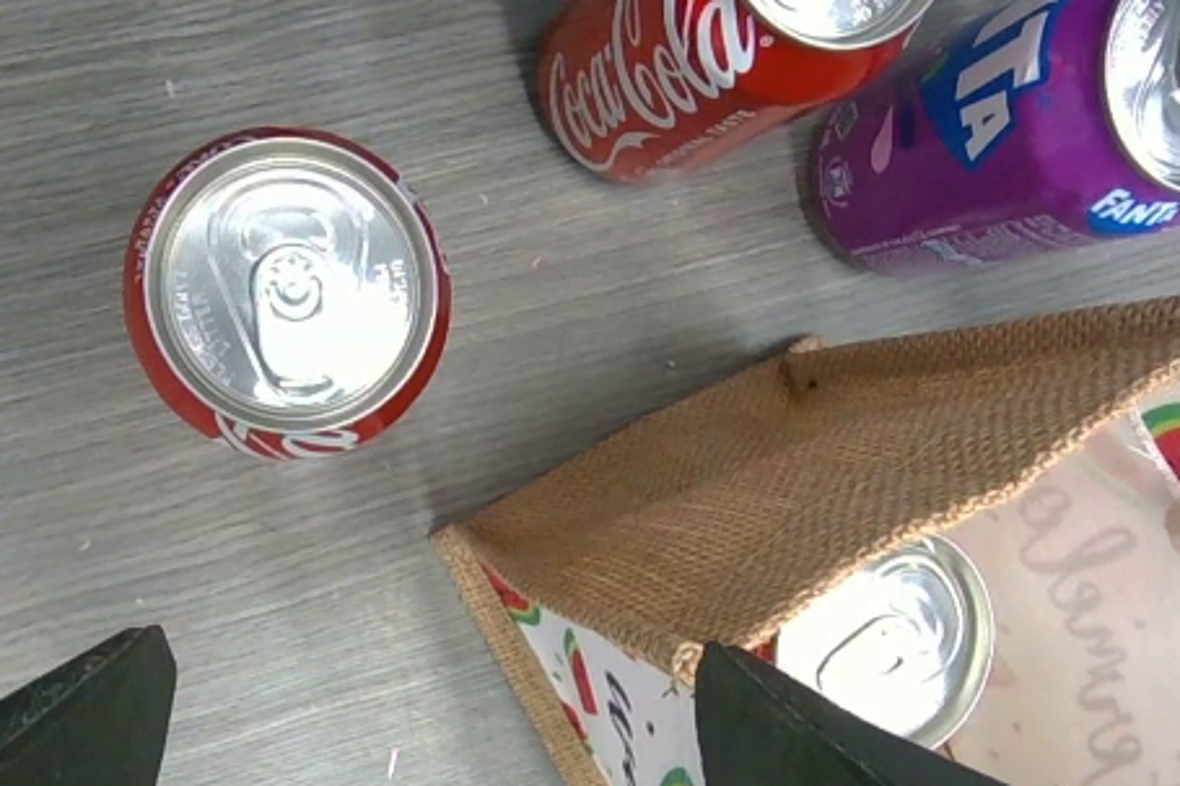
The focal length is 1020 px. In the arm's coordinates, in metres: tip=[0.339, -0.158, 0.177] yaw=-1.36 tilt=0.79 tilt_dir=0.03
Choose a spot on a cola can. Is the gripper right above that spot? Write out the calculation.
Cola can: at (286, 286)
Going straight down, the gripper lands at: (338, 537)
Error right in the picture ≈ -0.019 m
Error up in the picture ≈ 0.058 m
Picture right, in the arm's axes = (cos(yaw), sin(yaw)) = (cos(-1.36), sin(-1.36)) = (0.209, -0.978)
Picture up, in the arm's axes = (-sin(yaw), cos(yaw)) = (0.978, 0.209)
Move = error right × picture right + error up × picture up = -0.019 × (0.209, -0.978) + 0.058 × (0.978, 0.209) = (0.053, 0.031) m
New position = tip + move = (0.339, -0.158) + (0.053, 0.031) = (0.392, -0.127) m
Distance to move = √(0.053² + 0.031²) = 0.061 m
Lined up (within 0.02 m)? 0.061 ≥ 0.02, so no
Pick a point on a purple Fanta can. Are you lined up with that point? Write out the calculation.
Purple Fanta can: at (1106, 105)
Going straight down, the gripper lands at: (338, 537)
Error right in the picture ≈ 0.154 m
Error up in the picture ≈ 0.104 m
Picture right, in the arm's axes = (cos(yaw), sin(yaw)) = (cos(-1.36), sin(-1.36)) = (0.209, -0.978)
Picture up, in the arm's axes = (-sin(yaw), cos(yaw)) = (0.978, 0.209)
Move = error right × picture right + error up × picture up = 0.154 × (0.209, -0.978) + 0.104 × (0.978, 0.209) = (0.134, -0.129) m
New position = tip + move = (0.339, -0.158) + (0.134, -0.129) = (0.473, -0.287) m
Distance to move = √(0.134² + (-0.129)²) = 0.186 m
Lined up (within 0.02 m)? 0.186 ≥ 0.02, so no
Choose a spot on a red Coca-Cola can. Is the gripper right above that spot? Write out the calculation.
Red Coca-Cola can: at (709, 27)
Going straight down, the gripper lands at: (338, 537)
Error right in the picture ≈ 0.067 m
Error up in the picture ≈ 0.116 m
Picture right, in the arm's axes = (cos(yaw), sin(yaw)) = (cos(-1.36), sin(-1.36)) = (0.209, -0.978)
Picture up, in the arm's axes = (-sin(yaw), cos(yaw)) = (0.978, 0.209)
Move = error right × picture right + error up × picture up = 0.067 × (0.209, -0.978) + 0.116 × (0.978, 0.209) = (0.127, -0.041) m
New position = tip + move = (0.339, -0.158) + (0.127, -0.041) = (0.466, -0.199) m
Distance to move = √(0.127² + (-0.041)²) = 0.133 m
Lined up (within 0.02 m)? 0.133 ≥ 0.02, so no
